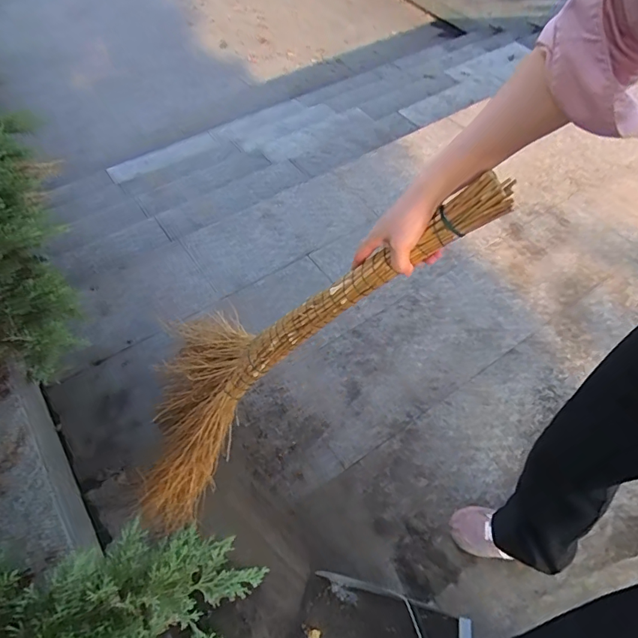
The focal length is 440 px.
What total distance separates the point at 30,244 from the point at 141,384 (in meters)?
0.440

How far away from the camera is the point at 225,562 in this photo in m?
0.638

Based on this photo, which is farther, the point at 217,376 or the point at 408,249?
the point at 217,376

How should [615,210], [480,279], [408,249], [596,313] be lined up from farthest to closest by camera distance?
[615,210], [480,279], [596,313], [408,249]

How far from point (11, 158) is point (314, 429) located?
112.5 centimetres

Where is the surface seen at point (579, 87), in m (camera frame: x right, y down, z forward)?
(0.219, -0.194, 0.374)

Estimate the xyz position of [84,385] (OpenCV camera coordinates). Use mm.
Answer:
(-625, 179, 1187)

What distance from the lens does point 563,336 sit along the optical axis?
4.203 feet

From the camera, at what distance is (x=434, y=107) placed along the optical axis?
2.295 m

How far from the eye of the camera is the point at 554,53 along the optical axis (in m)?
0.372

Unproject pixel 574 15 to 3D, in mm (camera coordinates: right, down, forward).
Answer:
(203, -241, 352)

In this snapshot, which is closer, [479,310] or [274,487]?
[274,487]

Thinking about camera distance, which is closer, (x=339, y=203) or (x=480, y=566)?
(x=480, y=566)

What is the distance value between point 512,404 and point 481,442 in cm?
14.5

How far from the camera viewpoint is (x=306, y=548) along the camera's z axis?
0.957 m

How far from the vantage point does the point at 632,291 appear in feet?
4.418

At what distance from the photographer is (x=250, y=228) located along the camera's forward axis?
1.582 meters

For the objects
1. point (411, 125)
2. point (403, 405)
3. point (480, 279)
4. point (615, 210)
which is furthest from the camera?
point (411, 125)

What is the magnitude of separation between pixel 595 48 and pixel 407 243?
23.4 centimetres

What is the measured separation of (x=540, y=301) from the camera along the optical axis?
4.498 ft

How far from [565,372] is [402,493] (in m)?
0.568

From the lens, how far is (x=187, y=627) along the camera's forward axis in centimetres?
60.0

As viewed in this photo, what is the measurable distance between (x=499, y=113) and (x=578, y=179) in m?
1.645
